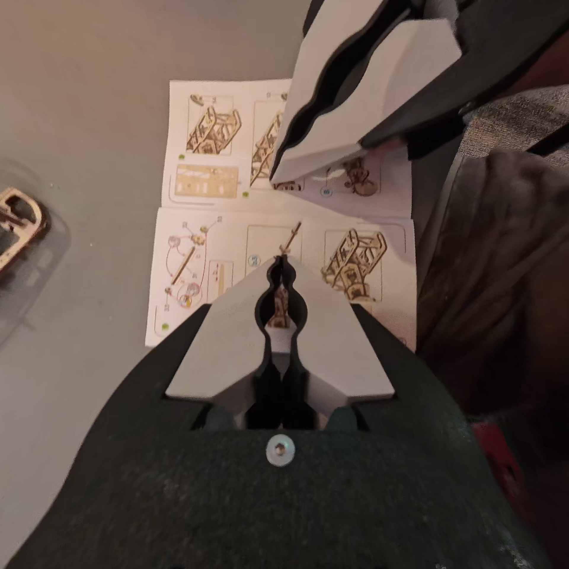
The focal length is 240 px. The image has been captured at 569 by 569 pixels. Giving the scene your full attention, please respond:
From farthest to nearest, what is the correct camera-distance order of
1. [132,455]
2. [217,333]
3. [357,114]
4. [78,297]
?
1. [78,297]
2. [357,114]
3. [217,333]
4. [132,455]

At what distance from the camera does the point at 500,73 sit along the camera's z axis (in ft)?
0.244

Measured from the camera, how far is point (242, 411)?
72 mm

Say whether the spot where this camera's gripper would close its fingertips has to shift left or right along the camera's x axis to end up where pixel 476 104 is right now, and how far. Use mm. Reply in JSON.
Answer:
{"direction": "right", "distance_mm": 68}

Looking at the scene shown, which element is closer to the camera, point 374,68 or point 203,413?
point 203,413

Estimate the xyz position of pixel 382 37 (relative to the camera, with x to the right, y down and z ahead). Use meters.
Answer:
(0.037, -0.094, 0.091)

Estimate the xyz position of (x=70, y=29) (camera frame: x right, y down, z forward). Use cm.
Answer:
(-15.2, -18.1, 17.0)

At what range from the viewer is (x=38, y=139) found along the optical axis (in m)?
0.162

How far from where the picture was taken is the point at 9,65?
0.549ft

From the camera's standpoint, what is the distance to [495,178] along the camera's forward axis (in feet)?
0.601

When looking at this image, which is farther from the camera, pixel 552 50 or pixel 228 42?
pixel 228 42

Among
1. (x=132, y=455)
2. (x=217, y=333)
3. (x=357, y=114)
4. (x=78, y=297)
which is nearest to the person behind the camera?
(x=132, y=455)

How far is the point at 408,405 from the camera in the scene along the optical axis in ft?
0.204

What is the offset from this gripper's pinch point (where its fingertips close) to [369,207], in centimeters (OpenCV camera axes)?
(5.6, -3.7, 0.4)

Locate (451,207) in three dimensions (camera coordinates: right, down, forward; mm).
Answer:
(121, -56, 174)

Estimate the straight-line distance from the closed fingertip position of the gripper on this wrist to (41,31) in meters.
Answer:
0.240

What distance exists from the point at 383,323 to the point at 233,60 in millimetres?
207

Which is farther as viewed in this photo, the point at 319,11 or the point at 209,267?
the point at 209,267

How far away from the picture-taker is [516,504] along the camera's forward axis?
0.120 meters

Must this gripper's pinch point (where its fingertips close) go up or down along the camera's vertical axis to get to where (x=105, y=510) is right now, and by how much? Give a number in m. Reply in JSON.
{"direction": "down", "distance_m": 0.054}

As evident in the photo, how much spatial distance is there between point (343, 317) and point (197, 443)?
0.200 ft

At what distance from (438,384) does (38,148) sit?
0.259 meters

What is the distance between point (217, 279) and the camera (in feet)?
0.502

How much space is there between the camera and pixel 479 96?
0.080 metres

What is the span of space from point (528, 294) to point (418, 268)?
72 mm

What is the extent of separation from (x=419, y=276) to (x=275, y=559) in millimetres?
160

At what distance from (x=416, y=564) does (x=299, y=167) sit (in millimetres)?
147
